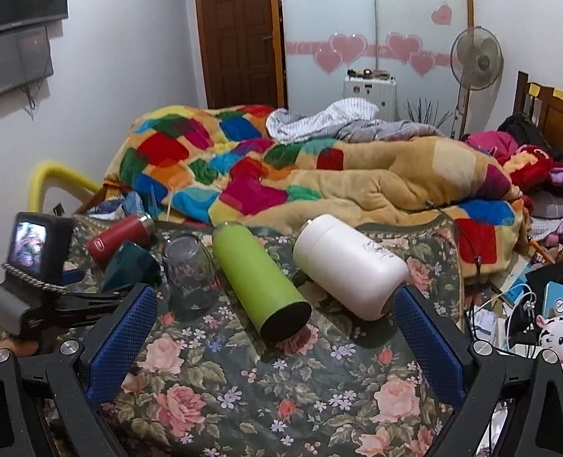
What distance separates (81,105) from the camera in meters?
1.212

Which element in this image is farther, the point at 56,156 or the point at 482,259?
the point at 56,156

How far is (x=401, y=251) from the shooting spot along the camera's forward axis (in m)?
0.418

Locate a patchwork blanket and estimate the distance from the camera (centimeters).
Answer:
(281, 176), 77.9 centimeters

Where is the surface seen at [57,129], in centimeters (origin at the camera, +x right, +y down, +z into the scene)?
(-118.8, -50.6, 107.1)

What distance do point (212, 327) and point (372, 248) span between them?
216 mm

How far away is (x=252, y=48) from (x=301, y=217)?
2429 millimetres

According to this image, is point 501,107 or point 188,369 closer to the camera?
point 188,369

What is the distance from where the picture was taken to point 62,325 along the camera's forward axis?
18.7 cm

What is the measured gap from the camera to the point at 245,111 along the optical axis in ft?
3.720

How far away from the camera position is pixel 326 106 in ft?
6.681

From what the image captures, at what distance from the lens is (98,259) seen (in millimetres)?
382

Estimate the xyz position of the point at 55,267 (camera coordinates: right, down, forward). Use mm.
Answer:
(-202, 40, 192)

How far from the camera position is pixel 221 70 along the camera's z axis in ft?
8.199

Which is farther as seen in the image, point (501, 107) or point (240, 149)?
point (501, 107)

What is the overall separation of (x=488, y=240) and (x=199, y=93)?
2.955 metres

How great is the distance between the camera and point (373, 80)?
5.152 ft

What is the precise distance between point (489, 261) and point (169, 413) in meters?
0.651
